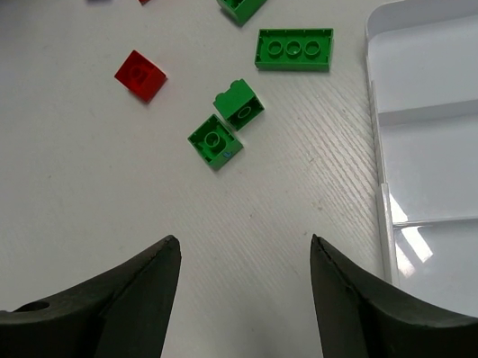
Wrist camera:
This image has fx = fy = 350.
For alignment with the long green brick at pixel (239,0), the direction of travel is left.
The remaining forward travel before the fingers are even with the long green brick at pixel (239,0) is 25 cm.
